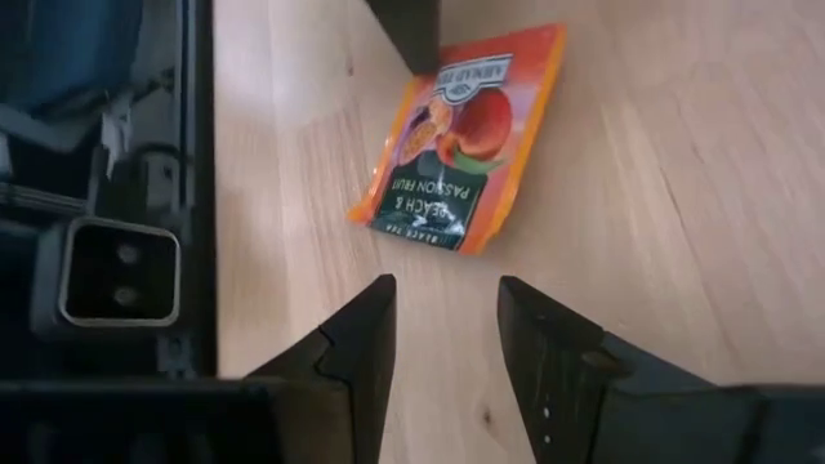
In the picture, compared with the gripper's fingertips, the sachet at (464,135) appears higher.
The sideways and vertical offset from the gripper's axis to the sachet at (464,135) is 0.7 centimetres to the right and 3.6 centimetres up.
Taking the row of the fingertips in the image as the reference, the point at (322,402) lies below it.
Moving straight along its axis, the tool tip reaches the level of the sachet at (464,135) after 4.9 centimetres.
